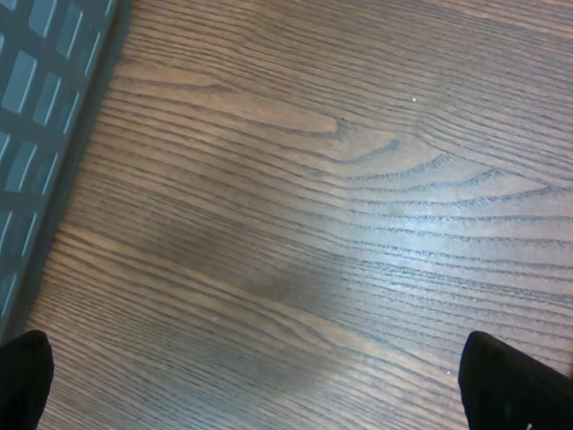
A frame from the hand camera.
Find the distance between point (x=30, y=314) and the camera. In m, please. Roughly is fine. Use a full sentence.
The range from the camera to point (x=30, y=314) is 0.25 metres.

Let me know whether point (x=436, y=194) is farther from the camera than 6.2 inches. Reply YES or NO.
YES

